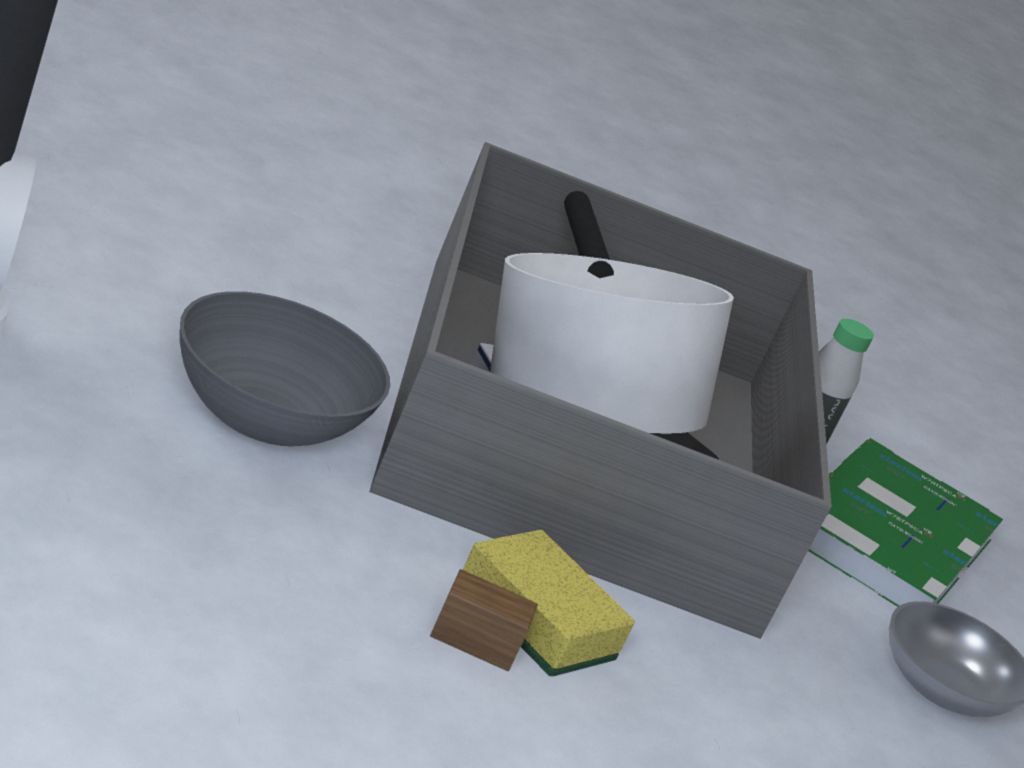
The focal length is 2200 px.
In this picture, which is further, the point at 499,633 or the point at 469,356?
the point at 469,356

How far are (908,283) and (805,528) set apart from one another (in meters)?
0.796

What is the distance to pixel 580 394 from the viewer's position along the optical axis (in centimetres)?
155.3

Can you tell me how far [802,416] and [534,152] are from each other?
0.608m

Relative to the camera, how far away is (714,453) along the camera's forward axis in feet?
5.871

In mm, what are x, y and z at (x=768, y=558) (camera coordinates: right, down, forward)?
(180, 123, 1549)

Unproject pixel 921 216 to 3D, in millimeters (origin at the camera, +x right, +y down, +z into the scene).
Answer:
(458, -187, 2465)

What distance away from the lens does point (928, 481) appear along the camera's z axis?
1.845 meters

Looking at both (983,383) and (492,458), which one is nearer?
(492,458)

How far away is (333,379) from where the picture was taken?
63.76 inches

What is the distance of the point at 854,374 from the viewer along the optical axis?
5.823 feet

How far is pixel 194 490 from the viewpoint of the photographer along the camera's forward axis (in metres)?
1.474

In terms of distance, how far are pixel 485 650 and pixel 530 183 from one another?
554 millimetres

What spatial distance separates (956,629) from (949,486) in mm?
225

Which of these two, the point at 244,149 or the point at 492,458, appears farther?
the point at 244,149

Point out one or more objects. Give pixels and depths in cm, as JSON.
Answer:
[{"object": "block", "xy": [484, 620], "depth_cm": 141.7}]

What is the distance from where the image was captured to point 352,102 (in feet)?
7.012

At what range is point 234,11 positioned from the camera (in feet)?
7.295
